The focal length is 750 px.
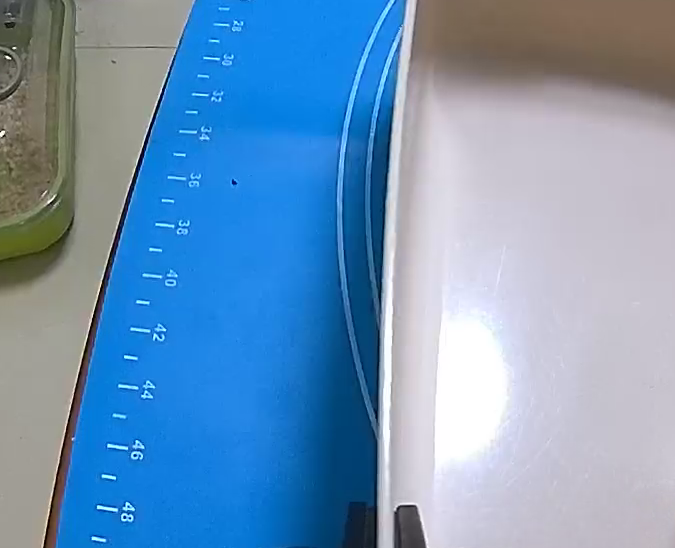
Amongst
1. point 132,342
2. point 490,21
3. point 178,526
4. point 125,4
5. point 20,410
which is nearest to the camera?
point 178,526

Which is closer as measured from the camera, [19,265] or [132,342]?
[132,342]

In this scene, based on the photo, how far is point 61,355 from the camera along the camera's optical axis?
2.335 feet

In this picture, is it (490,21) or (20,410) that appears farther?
(20,410)

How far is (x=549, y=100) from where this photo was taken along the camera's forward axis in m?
0.28

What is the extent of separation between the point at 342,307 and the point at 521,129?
0.331 ft

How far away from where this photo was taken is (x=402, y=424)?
21.9cm

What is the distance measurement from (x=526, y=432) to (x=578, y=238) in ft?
0.25

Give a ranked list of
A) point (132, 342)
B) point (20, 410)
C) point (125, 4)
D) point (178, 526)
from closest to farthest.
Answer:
point (178, 526), point (132, 342), point (20, 410), point (125, 4)

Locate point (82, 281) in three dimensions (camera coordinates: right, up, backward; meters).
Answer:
(-0.266, -0.004, -0.748)

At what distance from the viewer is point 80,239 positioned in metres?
0.77

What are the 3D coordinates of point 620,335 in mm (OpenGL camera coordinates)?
(96, -20, -240)

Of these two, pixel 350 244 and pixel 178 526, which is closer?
pixel 178 526

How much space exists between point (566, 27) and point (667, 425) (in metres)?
0.15

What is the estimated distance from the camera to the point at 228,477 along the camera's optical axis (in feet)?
0.72

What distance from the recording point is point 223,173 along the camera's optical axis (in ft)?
0.88

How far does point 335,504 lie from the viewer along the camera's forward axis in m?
0.22

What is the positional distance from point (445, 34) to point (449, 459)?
156 millimetres

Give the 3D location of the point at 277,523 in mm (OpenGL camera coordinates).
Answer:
(-19, -74, -215)

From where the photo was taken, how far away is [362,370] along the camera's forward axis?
9.35 inches

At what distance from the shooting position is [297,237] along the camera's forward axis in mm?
258

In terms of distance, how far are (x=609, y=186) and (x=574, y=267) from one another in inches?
1.58

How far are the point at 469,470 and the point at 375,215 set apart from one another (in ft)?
0.31
